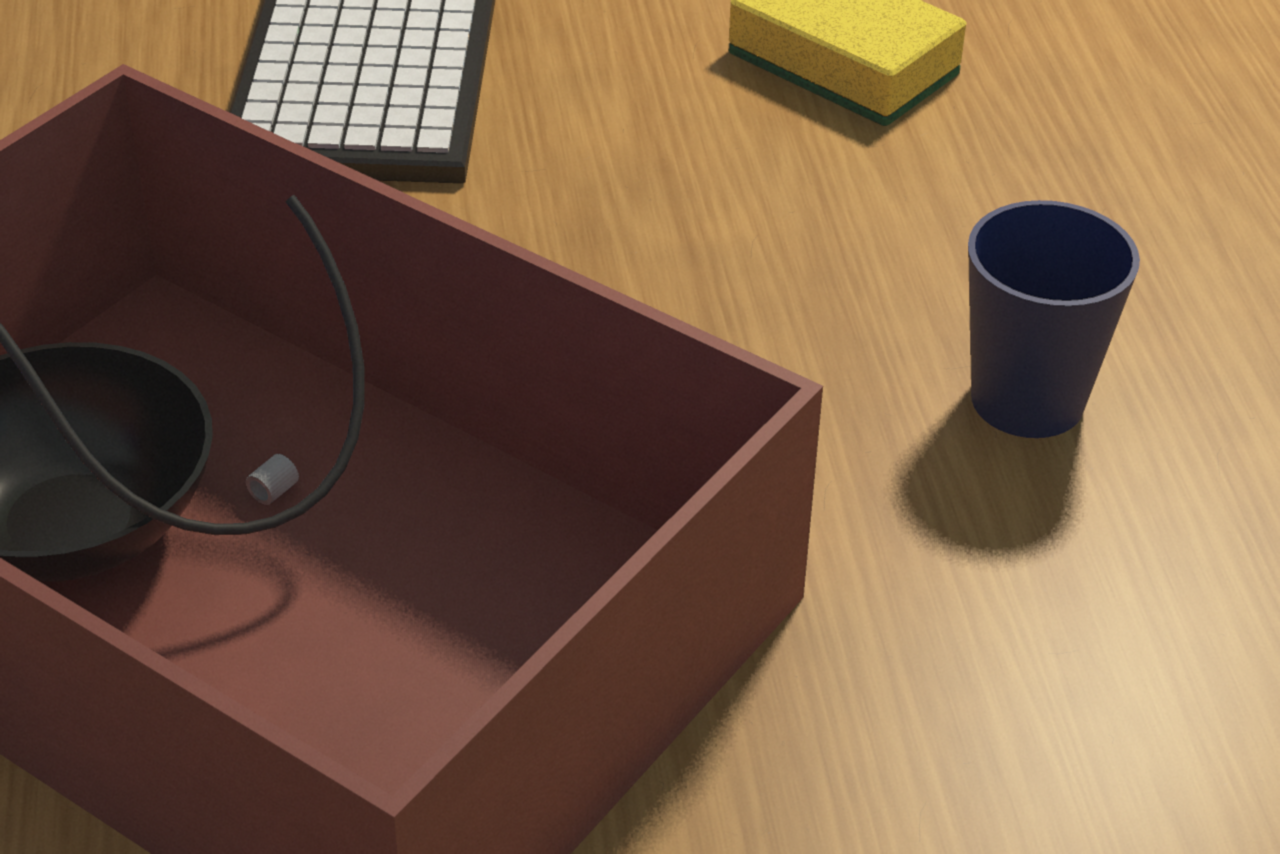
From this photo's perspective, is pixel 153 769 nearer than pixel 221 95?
Yes

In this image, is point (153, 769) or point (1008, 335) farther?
point (1008, 335)

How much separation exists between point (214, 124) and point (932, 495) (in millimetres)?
363

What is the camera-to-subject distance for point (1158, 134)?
1222mm

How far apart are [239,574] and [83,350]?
0.129m

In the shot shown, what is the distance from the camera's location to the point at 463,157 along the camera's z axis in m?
1.174

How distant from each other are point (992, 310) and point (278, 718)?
355mm

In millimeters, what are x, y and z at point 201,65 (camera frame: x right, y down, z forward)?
(-244, -201, 1258)

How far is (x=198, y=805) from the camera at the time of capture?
809 millimetres

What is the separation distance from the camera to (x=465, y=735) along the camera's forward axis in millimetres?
750

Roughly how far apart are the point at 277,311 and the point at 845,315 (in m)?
0.274

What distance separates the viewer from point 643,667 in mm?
847

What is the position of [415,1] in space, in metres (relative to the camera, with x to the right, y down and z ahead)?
(-0.127, -0.241, 1.278)

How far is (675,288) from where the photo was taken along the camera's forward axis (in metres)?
1.118

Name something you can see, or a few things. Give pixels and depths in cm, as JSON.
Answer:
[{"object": "sponge", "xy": [852, 49], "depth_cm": 121.6}, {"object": "cap", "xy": [272, 479], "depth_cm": 98.9}]

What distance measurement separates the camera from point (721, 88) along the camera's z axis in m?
1.248

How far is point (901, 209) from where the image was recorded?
1169mm

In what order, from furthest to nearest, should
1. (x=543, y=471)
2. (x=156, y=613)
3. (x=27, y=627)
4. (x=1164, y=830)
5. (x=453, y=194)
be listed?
(x=453, y=194) → (x=543, y=471) → (x=156, y=613) → (x=1164, y=830) → (x=27, y=627)
